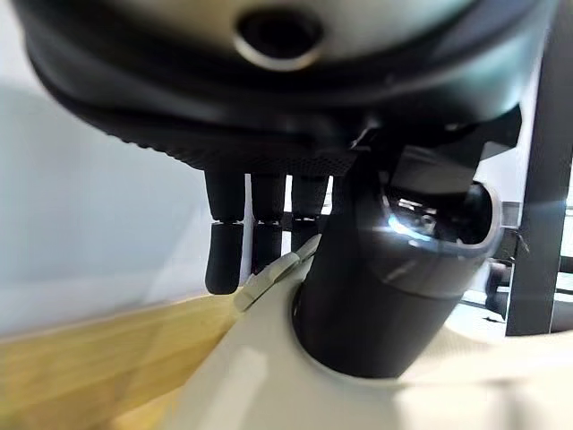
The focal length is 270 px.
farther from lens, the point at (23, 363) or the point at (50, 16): the point at (23, 363)
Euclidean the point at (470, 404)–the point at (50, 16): 4.7 inches
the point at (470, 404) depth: 2.9 inches
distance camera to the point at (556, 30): 6.5 inches
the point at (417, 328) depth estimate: 2.5 inches
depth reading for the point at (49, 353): 6.7 inches
